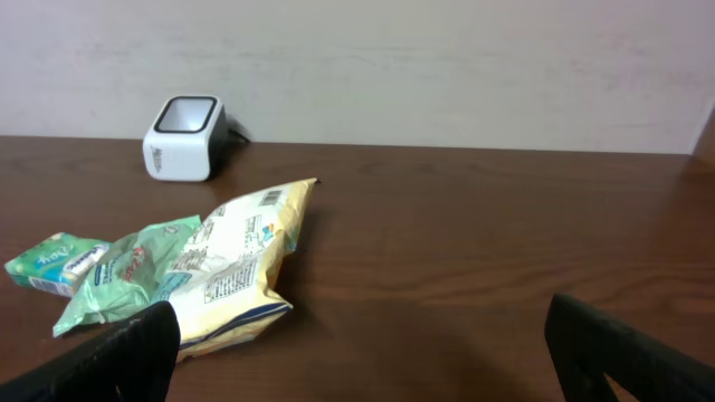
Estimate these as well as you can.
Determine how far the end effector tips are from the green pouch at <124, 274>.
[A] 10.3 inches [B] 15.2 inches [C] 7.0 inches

A

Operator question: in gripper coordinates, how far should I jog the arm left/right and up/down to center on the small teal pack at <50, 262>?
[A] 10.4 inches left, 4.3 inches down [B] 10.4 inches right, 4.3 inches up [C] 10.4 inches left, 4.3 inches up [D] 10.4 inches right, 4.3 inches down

A

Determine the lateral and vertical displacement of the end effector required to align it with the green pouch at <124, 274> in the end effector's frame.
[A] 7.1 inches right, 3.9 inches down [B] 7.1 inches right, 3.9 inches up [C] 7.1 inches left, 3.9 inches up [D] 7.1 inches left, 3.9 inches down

D

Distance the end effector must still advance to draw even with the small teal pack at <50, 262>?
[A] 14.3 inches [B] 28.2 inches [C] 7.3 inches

C

